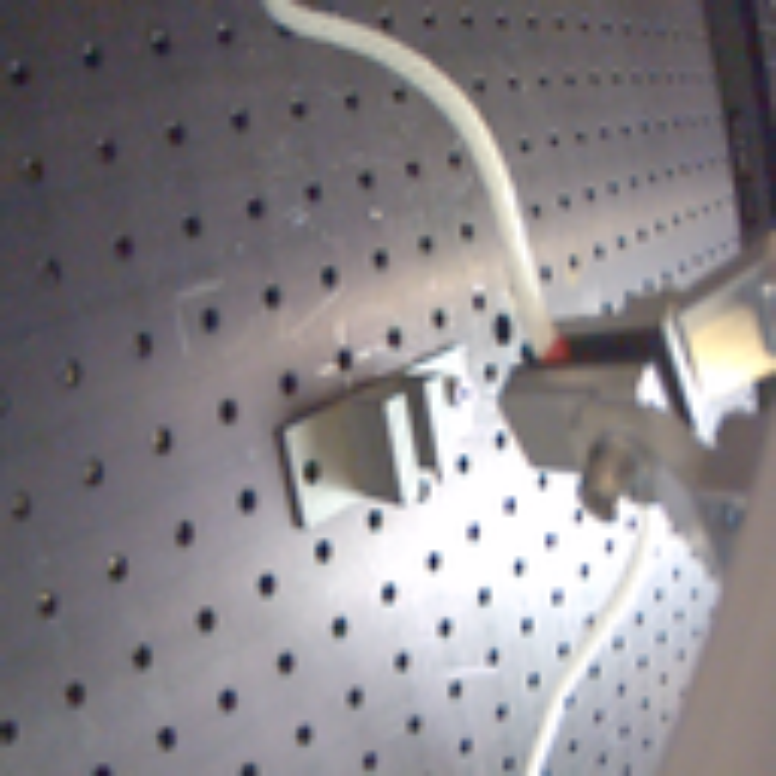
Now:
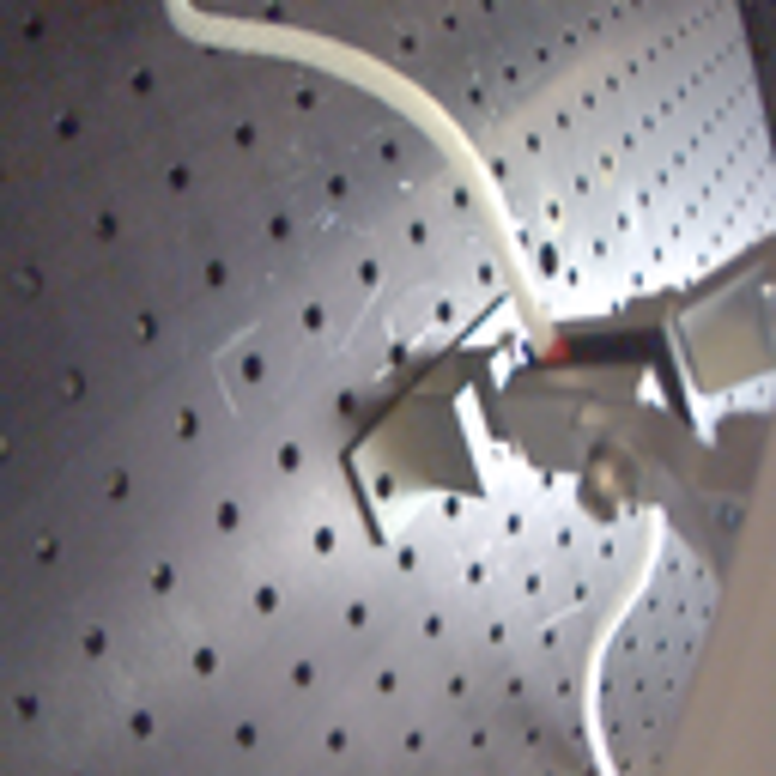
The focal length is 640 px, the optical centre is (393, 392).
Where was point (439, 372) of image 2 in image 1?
[381, 389]
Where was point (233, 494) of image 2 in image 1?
[172, 424]
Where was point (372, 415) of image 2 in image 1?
[312, 404]
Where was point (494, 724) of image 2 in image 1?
[388, 753]
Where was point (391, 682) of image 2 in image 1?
[290, 665]
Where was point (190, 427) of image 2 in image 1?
[146, 350]
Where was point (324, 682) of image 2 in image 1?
[224, 635]
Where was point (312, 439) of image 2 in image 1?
[251, 404]
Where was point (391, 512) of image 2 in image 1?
[314, 498]
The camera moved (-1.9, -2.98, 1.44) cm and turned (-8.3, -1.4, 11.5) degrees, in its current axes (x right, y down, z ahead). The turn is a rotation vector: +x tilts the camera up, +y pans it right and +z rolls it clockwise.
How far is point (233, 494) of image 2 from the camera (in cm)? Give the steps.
Match in image 1: (172, 424)
Lens distortion: too large to triangulate
Depth ≈ 18.4 cm
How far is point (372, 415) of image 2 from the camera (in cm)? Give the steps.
Match in image 1: (312, 404)
Lens distortion: small
With the camera's turn undone = (312, 404) rotated by (8.3, 1.4, -11.5) degrees = (322, 326)
Parallax in y = 326 - 415 = -89 px
Pixels from centre = 326 - 392 = -66 px
Depth = (focal length * move down - pixels from centre * move ahead) / parallax = (640 * (-2.98) - (-66) * 1.44) / (-89) = (-1907.2 - (-95.04)) / (-89) = -1812.16 / (-89) = 20.4 cm
